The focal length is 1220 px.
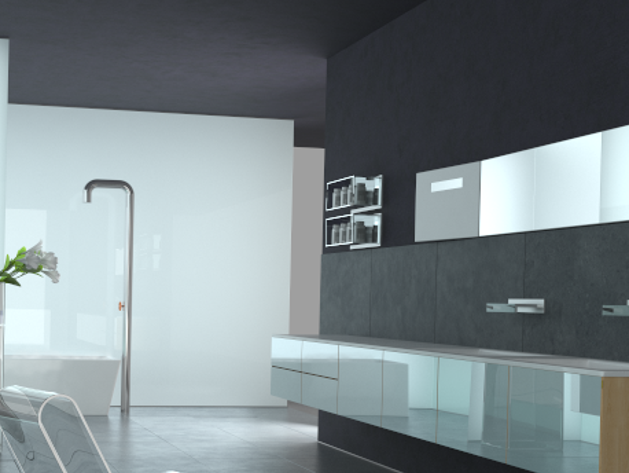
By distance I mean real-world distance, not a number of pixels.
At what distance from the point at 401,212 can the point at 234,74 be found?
3.64m

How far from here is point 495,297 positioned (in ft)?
27.8

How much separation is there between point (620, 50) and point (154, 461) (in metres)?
5.20

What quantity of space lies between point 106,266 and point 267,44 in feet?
15.8

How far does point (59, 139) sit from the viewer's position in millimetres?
15205

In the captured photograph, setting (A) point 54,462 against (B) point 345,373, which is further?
(B) point 345,373

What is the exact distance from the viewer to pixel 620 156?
7.05 m

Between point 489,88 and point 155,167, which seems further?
point 155,167

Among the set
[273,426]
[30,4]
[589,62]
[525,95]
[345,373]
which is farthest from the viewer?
[273,426]

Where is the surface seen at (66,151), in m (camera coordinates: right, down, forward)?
(-3.12, -1.07, 15.23)

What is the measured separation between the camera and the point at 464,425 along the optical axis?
7133mm

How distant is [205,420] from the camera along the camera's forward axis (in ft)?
45.6

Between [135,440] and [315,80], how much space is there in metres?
4.43

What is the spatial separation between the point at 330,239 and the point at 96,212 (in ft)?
16.4

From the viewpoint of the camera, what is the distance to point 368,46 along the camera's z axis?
1113 centimetres

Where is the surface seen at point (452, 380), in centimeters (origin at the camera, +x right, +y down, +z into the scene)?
(82, 86, 732)

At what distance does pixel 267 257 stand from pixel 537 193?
831cm

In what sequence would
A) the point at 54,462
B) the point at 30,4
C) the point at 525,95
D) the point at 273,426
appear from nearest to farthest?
the point at 54,462 → the point at 525,95 → the point at 30,4 → the point at 273,426

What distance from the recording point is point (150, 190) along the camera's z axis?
51.0 ft

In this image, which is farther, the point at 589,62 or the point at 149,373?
the point at 149,373

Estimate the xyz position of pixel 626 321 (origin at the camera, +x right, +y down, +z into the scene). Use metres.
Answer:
(1.73, 0.47, 6.92)

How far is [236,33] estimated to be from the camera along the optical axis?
36.5 ft

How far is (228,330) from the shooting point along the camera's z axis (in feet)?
51.7
